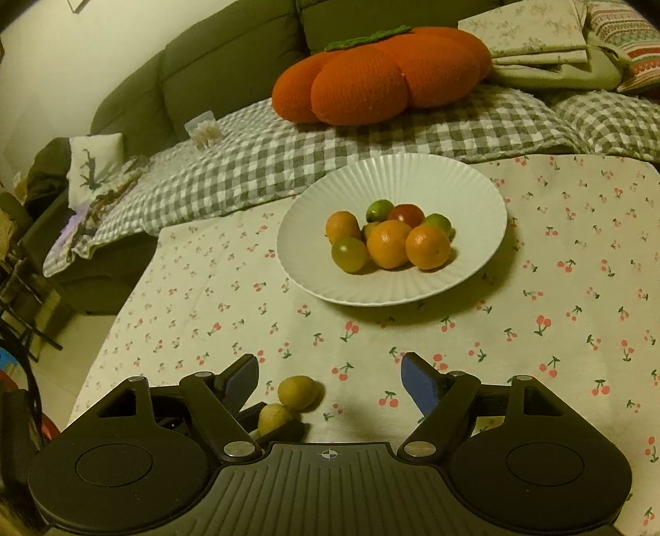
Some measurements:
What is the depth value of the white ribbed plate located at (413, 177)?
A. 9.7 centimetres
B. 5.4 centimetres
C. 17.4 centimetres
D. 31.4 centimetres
D. 31.4 centimetres

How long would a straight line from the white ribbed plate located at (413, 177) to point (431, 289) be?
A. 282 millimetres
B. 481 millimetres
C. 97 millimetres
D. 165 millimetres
D. 165 millimetres

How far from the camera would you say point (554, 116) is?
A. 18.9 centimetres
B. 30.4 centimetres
B. 30.4 centimetres

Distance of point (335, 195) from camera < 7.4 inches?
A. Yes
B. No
B. No

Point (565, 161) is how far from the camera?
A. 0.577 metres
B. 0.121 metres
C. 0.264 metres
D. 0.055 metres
C. 0.264 metres

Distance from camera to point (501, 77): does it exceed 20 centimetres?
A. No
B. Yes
B. Yes

